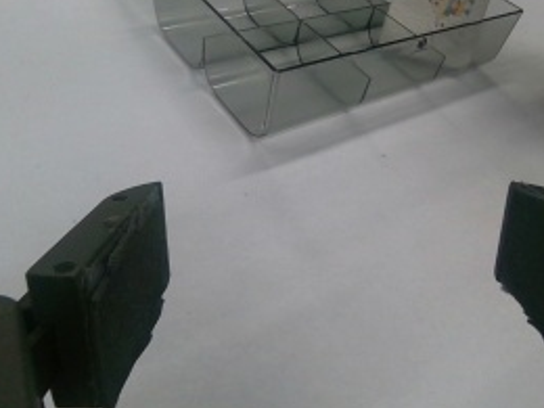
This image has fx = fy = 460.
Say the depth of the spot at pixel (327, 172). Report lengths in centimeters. approx. 21.6 cm
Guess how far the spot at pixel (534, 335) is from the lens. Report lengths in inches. approx. 6.8 in
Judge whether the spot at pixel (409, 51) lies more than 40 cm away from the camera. no
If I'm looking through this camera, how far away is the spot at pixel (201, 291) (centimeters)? approx. 16.6 cm
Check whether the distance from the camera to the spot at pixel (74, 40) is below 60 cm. yes
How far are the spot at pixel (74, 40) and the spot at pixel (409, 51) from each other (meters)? approx. 0.182 m
